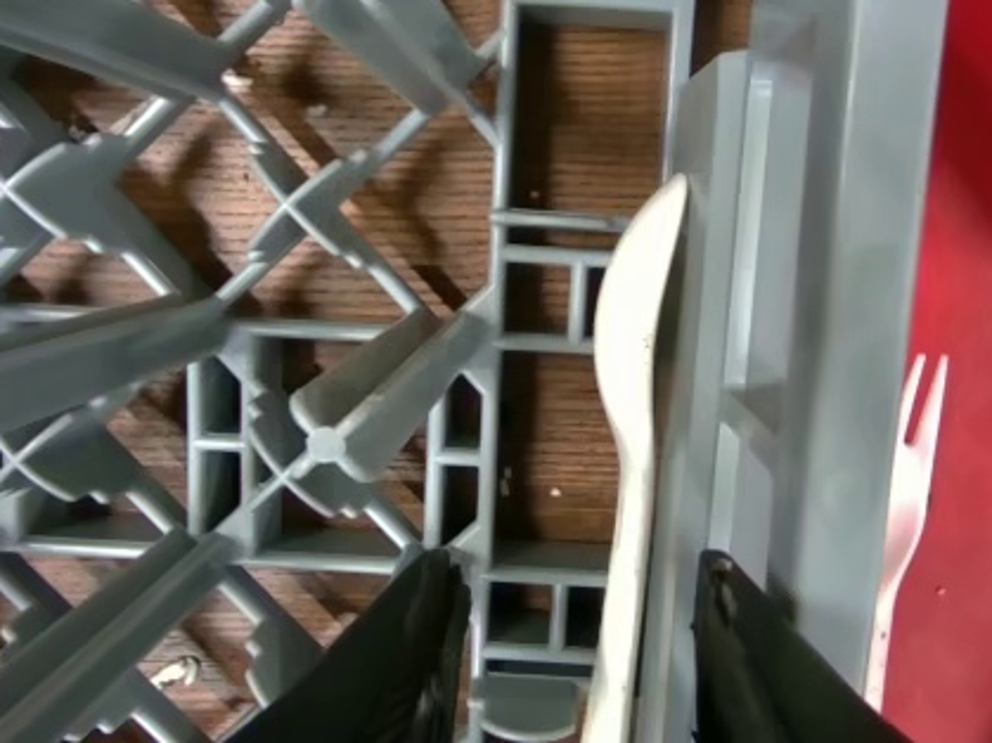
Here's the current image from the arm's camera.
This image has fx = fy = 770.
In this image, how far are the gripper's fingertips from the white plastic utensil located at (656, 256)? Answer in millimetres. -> About 57 mm
